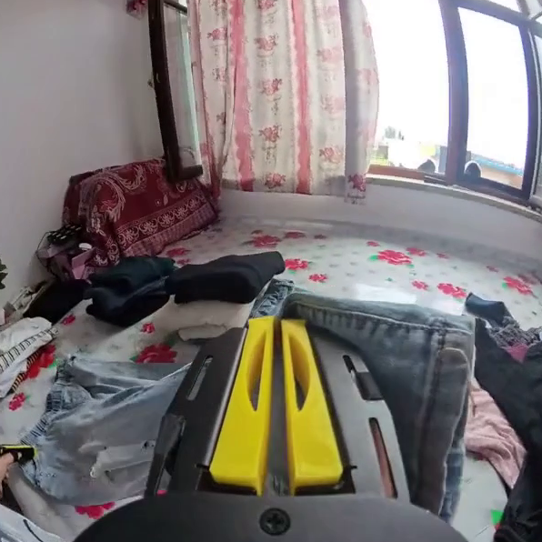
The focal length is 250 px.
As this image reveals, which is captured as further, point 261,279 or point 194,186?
point 194,186

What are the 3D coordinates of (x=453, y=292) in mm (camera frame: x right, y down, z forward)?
(893, 63, 1072)

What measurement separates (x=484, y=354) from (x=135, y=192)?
1.996m

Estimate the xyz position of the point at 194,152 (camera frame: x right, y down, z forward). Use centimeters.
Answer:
(-60.1, -97.6, 194.0)

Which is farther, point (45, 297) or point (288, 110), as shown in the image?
point (288, 110)

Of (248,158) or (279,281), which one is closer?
(279,281)

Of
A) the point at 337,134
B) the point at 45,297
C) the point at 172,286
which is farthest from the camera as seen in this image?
the point at 337,134

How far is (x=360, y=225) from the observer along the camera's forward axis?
1.810m

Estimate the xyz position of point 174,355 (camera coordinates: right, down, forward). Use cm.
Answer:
(-32.5, 26.9, 77.5)

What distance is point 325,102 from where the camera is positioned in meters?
1.485

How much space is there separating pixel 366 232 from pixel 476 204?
32.11 inches

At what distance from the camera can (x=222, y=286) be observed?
0.690m

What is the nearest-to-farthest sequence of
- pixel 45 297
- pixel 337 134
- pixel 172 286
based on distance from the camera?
pixel 172 286, pixel 45 297, pixel 337 134

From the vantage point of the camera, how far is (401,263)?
134.7 centimetres

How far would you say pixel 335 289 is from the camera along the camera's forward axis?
3.633ft

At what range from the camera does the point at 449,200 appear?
149.3 cm

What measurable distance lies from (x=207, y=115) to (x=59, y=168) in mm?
1140

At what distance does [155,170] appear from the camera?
65.24 inches

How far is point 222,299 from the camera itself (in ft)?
2.327

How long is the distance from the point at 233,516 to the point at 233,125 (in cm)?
205.4

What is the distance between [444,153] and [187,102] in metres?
1.926

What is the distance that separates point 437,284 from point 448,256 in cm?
46.5

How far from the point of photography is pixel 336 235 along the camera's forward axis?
1.739 metres
